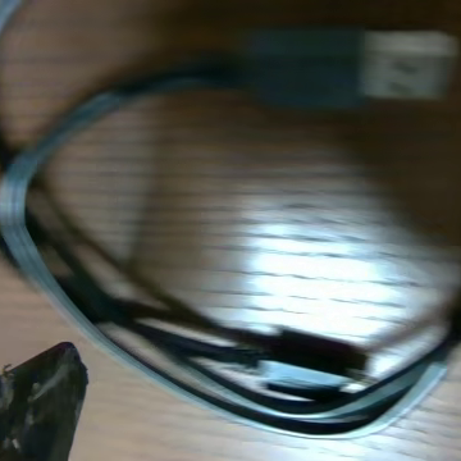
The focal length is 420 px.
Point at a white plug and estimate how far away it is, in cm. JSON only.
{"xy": [409, 58], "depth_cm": 7.5}
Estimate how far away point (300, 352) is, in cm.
10.6
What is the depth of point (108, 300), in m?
0.113
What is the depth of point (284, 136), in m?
0.085
